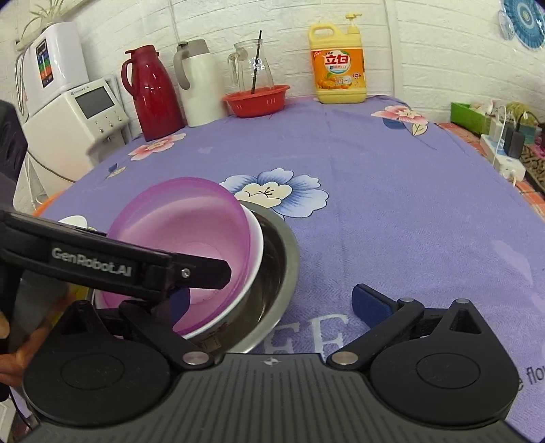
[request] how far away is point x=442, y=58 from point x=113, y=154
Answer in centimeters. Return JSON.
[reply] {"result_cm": 108.3}
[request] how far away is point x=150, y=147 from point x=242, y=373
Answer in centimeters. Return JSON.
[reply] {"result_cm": 64.3}
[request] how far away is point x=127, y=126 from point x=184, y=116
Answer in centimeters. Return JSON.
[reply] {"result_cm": 29.1}
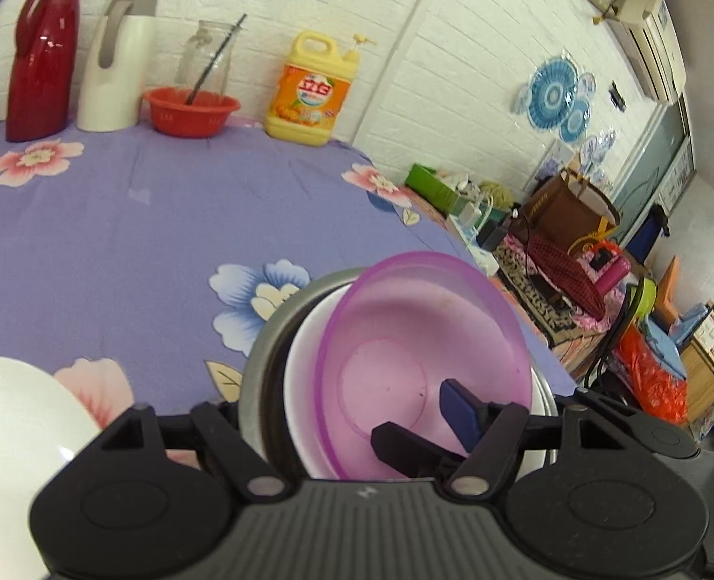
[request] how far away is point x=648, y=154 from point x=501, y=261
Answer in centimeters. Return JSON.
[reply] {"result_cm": 190.0}
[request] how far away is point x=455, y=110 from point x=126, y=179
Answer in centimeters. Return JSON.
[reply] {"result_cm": 87.7}
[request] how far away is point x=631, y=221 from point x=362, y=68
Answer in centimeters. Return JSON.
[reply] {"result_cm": 254.0}
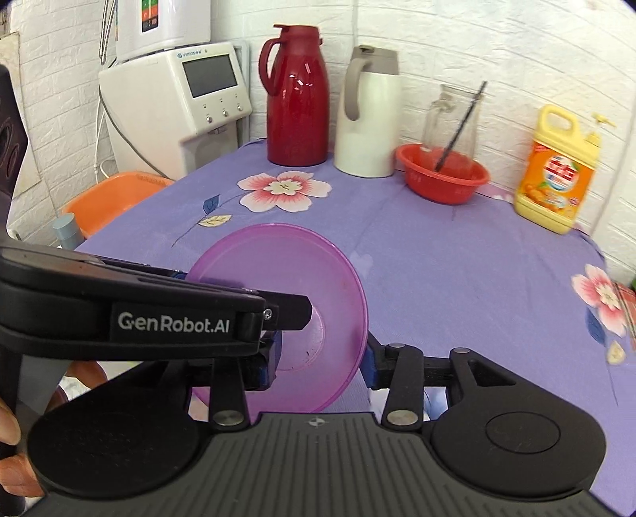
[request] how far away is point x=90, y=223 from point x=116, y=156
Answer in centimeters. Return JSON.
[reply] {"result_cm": 25.7}
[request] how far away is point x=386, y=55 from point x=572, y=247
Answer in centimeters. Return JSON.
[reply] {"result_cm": 49.9}
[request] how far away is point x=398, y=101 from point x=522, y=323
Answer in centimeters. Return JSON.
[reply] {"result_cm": 42.3}
